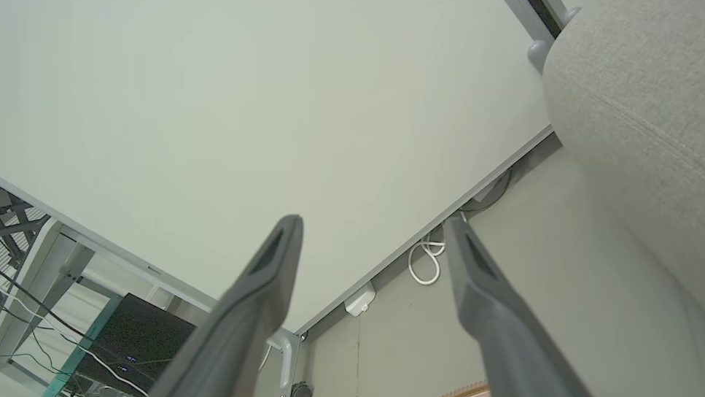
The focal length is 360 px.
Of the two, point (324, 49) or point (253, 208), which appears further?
point (253, 208)

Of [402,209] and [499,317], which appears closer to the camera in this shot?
[499,317]

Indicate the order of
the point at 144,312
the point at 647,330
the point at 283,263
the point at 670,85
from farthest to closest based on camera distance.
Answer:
the point at 144,312, the point at 647,330, the point at 670,85, the point at 283,263

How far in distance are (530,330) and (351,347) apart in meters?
0.93

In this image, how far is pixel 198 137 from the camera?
0.73 metres

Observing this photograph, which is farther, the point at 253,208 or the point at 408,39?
the point at 253,208

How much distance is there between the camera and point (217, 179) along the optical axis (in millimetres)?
777

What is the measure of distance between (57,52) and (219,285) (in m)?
0.59

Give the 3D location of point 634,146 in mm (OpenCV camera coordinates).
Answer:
(211, -39, 250)

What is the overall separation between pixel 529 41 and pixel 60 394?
2.23m

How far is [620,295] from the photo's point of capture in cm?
48.5

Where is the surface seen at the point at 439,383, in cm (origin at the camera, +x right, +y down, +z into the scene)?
(16.2, 34.5, 63.8)

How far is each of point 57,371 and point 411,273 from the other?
1.57m

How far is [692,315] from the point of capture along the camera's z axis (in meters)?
0.40

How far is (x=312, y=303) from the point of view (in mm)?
970

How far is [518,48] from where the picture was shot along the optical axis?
2.096 ft

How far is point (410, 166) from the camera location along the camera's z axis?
29.93 inches

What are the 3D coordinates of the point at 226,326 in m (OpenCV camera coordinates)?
(-0.025, 0.026, 0.071)

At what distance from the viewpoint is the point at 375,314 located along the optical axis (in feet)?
3.03

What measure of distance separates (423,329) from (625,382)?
39.5 centimetres

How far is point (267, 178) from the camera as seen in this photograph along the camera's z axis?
0.78 meters

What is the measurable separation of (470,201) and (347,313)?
47.8 centimetres

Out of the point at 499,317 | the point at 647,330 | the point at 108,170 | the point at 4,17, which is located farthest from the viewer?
the point at 108,170
